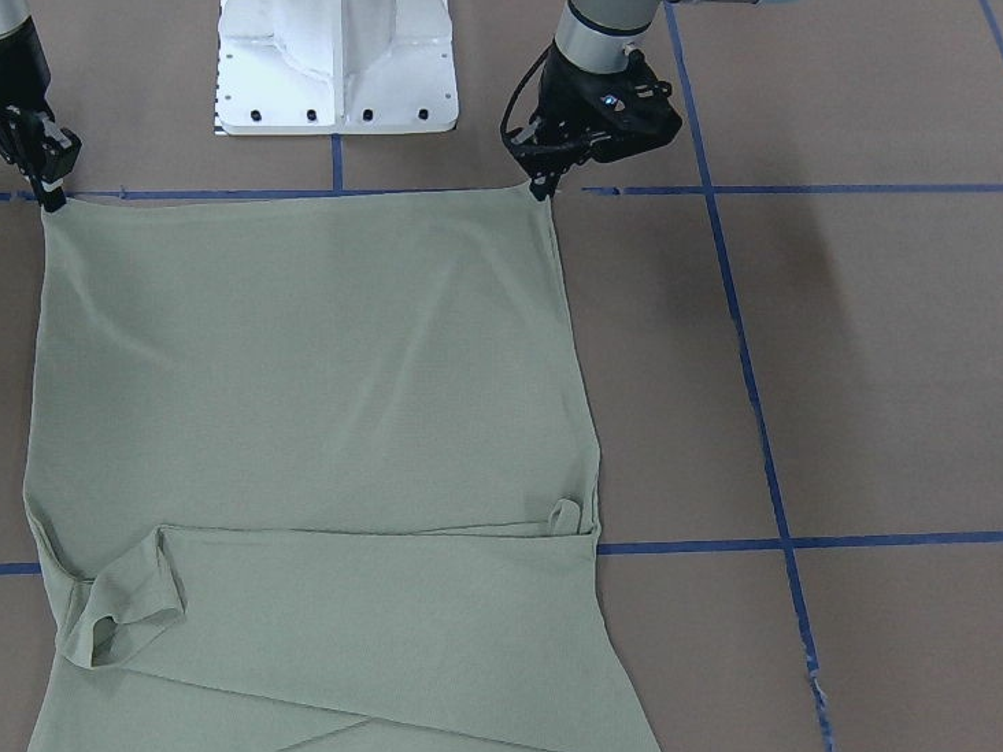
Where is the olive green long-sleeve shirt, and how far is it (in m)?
(313, 518), 0.842 m
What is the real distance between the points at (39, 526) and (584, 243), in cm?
60.0
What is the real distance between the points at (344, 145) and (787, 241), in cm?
48.4
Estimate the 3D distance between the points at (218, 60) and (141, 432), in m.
0.461
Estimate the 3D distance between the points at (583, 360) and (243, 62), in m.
0.511
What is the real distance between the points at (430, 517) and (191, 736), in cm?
27.2
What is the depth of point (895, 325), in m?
0.965
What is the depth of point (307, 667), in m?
0.787
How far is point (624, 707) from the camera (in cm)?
77.7
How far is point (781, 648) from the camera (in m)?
0.817
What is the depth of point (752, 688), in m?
0.803
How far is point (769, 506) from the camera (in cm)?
87.7
